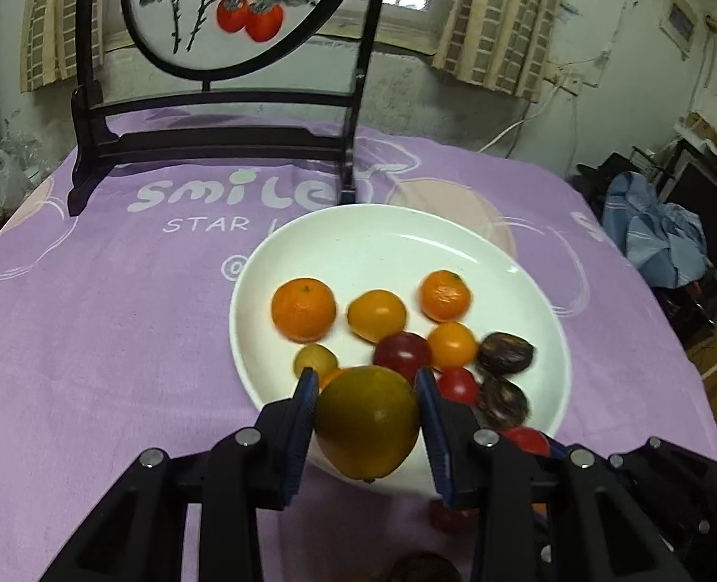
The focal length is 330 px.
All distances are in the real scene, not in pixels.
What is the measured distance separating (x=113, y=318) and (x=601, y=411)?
0.413 metres

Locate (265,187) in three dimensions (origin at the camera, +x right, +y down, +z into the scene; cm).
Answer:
(-10.3, -11.4, 34.1)

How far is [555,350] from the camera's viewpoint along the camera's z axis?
22.8 cm

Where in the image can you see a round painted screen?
(237, 11)

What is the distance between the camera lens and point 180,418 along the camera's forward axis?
0.172m

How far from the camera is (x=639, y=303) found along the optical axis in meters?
0.326

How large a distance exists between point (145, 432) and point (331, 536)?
0.417 feet

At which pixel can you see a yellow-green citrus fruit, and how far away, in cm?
(368,423), 9.9 cm

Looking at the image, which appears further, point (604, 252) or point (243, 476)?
point (604, 252)

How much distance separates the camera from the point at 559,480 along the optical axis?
0.207ft

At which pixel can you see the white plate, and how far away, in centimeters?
(473,252), 30.3 centimeters

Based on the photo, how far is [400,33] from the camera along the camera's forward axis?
717 millimetres

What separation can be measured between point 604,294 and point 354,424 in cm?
37.1

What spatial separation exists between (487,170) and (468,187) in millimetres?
92

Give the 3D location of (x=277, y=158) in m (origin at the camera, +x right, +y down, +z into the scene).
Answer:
(-0.102, -0.168, 0.385)

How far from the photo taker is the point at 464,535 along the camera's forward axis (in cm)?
15.1

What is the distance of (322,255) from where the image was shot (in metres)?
0.276

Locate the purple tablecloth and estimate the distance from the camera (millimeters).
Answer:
[98, 327], 194 millimeters

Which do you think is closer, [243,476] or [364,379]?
[243,476]

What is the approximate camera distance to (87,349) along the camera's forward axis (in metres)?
0.181

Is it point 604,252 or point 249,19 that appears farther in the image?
point 604,252
